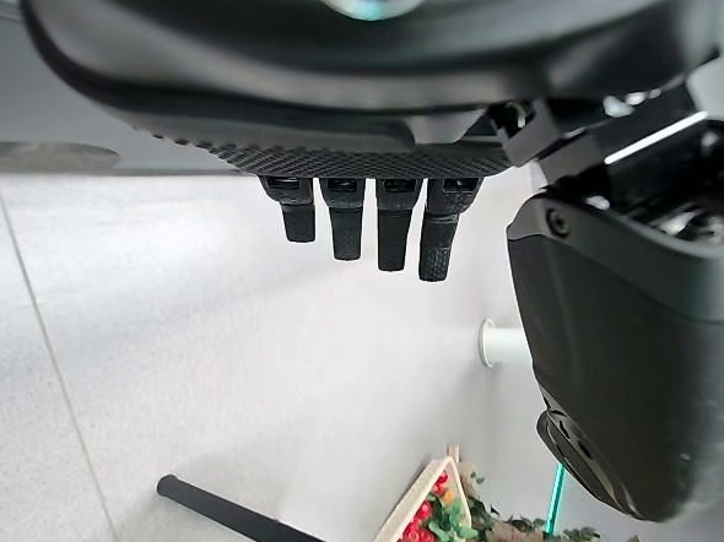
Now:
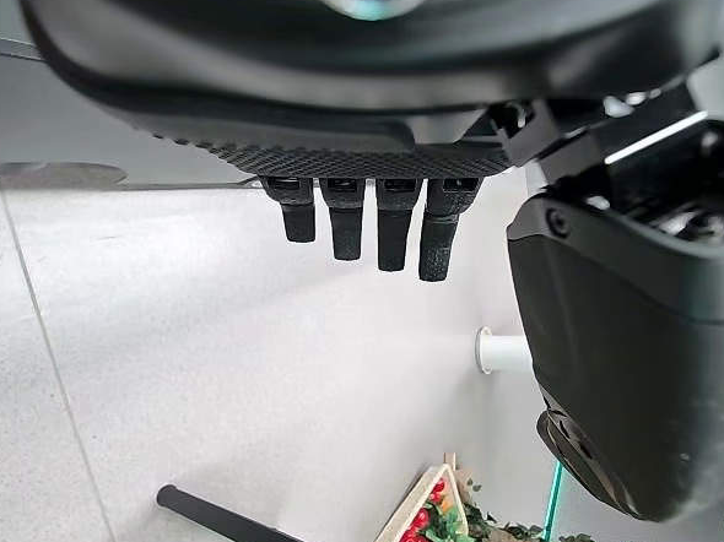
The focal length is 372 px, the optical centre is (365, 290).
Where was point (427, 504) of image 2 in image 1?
[430, 496]
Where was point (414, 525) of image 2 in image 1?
[417, 517]
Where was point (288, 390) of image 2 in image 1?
[290, 381]
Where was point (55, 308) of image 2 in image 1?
[51, 295]
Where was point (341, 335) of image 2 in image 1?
[343, 326]
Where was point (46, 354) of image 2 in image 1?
[42, 342]
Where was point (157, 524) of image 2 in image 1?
[157, 514]
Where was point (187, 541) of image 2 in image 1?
[188, 531]
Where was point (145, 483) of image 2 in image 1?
[145, 473]
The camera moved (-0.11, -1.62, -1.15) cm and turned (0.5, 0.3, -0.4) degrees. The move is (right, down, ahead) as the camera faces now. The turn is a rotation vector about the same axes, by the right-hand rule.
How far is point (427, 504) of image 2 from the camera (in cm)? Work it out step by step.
Same point in image 1: (430, 496)
Lens distortion: small
Without the rotation = (430, 496) rotated by (-0.5, -0.3, 0.4) degrees = (427, 501)
Disparity in y = 501 − 504 = -3 px, too small to triangulate
Depth ≈ 123.8 cm
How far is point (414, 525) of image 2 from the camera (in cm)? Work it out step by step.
Same point in image 1: (417, 517)
Lens distortion: small
Without the rotation = (417, 517) rotated by (-0.5, -0.3, 0.4) degrees = (414, 522)
Disparity in y = 522 − 525 = -3 px, too small to triangulate
Depth ≈ 117.2 cm
